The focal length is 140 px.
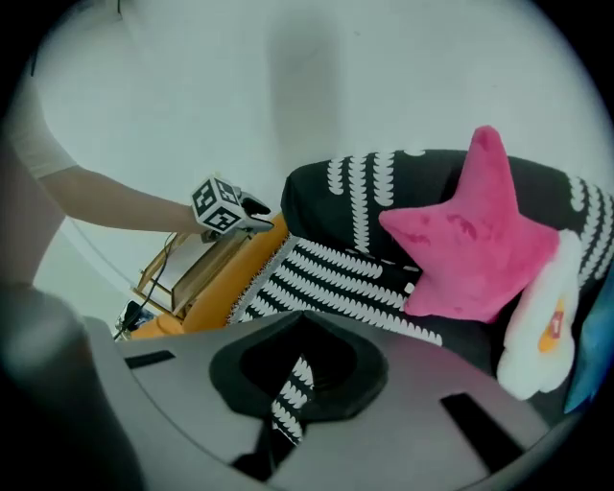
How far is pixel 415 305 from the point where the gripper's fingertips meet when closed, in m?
0.312

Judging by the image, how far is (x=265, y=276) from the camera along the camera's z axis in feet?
1.620

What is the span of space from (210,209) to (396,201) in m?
0.387

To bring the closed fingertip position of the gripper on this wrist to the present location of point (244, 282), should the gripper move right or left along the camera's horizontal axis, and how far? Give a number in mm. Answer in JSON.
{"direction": "left", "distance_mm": 194}

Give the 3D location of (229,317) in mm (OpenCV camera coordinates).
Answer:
(-252, 261, 425)

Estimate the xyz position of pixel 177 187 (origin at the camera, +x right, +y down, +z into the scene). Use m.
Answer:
(-0.820, -0.348, 0.721)

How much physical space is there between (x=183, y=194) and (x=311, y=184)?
0.885m

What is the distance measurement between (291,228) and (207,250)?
0.776m

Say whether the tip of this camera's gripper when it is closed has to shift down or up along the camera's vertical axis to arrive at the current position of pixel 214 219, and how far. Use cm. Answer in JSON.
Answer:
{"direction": "up", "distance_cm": 9.5}

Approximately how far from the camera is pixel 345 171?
34.9 centimetres

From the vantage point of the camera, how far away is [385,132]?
0.264 m

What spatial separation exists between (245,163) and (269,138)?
272 millimetres

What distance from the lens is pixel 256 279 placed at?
0.478 metres

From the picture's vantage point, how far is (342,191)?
380 mm

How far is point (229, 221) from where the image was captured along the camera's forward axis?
0.264 meters

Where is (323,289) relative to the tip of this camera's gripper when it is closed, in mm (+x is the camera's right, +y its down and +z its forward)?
(68, 95, 323)

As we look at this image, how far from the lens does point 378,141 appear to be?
28.8 centimetres

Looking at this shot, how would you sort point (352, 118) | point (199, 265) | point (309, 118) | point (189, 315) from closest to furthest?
point (352, 118), point (309, 118), point (189, 315), point (199, 265)

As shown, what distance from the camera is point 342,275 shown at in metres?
0.437

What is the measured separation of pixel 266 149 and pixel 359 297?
63.5 cm

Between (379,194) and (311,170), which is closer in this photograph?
(379,194)

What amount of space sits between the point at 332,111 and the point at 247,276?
0.551 m

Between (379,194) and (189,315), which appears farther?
(189,315)

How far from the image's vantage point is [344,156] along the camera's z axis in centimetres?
37.2

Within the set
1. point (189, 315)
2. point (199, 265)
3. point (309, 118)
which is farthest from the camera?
point (199, 265)

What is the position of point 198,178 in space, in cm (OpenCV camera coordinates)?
(-71.6, -42.3, 80.3)

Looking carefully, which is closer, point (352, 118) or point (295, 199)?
point (352, 118)
